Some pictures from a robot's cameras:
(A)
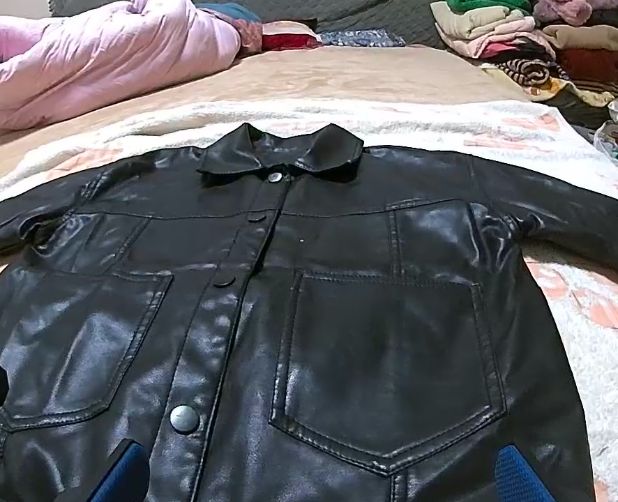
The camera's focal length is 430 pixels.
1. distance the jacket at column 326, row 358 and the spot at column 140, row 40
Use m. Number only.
1.193
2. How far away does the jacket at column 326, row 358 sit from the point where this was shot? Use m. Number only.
0.239
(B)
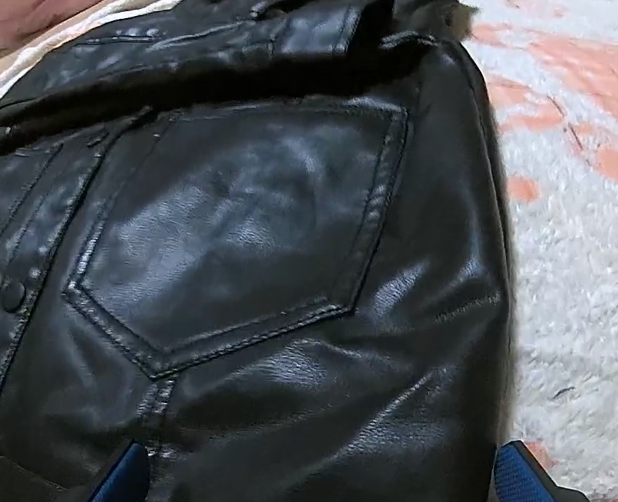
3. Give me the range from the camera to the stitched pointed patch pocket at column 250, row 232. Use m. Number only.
0.176
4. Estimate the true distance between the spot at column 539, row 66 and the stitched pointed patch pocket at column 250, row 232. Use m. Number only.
0.226
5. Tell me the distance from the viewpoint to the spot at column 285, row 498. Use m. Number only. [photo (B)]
0.105
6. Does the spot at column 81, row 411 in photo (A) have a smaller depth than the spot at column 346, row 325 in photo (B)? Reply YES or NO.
NO.
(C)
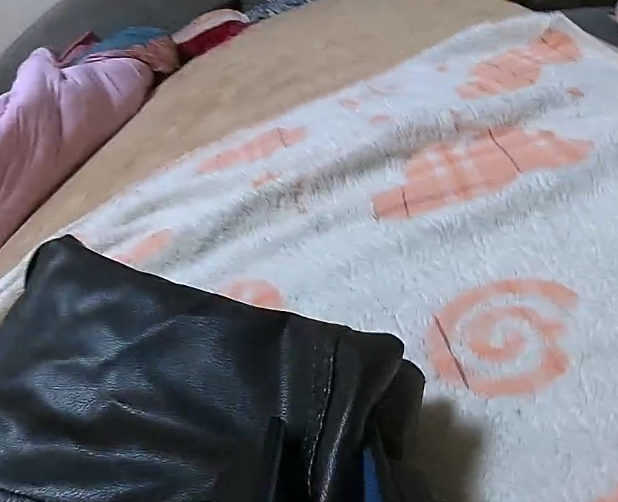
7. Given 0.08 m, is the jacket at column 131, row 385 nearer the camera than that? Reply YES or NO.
NO.
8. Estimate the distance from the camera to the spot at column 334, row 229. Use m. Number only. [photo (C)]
0.280
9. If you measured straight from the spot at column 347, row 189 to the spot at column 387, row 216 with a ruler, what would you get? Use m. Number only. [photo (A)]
0.066
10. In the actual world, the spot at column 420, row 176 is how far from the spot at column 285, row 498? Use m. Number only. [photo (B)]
0.128
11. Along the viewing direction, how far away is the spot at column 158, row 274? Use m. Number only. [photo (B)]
0.173
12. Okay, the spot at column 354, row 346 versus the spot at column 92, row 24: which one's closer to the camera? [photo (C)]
spot at column 354, row 346
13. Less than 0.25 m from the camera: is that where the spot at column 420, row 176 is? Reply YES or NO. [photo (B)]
YES.
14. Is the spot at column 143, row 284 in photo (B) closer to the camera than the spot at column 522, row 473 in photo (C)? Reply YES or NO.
NO.
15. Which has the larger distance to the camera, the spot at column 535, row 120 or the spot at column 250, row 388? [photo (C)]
spot at column 535, row 120
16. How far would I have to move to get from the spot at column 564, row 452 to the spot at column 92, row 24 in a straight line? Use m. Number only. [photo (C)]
2.178
